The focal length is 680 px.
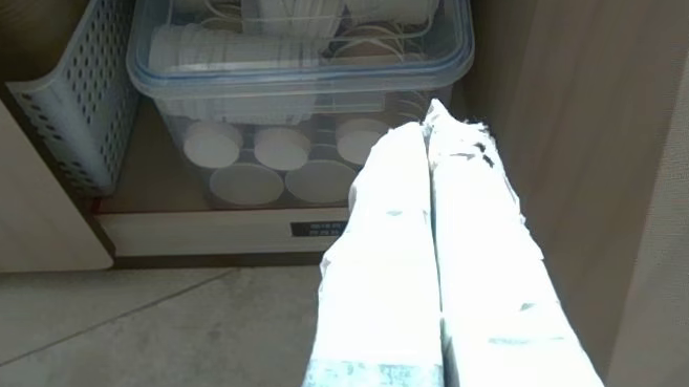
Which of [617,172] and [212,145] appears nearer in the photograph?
[617,172]

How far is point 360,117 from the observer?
2.100 feet

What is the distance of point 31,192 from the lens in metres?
0.64

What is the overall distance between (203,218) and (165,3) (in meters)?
0.23

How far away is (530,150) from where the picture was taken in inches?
20.12

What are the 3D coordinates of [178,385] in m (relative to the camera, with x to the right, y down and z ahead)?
(-0.179, 0.209, 0.747)

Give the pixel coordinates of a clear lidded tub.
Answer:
[301, 7]

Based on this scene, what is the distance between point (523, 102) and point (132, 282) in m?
0.52

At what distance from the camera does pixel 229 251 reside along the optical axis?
2.532 feet

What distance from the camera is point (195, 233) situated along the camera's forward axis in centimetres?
75.8

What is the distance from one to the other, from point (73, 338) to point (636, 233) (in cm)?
65.2

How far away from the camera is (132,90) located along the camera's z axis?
80.3 cm

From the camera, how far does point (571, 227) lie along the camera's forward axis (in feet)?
1.44

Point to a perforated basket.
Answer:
(81, 48)

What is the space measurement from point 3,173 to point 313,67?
0.29m

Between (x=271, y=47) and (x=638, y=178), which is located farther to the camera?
(x=271, y=47)

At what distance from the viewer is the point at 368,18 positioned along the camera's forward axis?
0.68 meters

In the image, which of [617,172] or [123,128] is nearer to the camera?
[617,172]

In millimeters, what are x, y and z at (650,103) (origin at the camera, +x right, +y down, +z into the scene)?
(145, -43, 312)
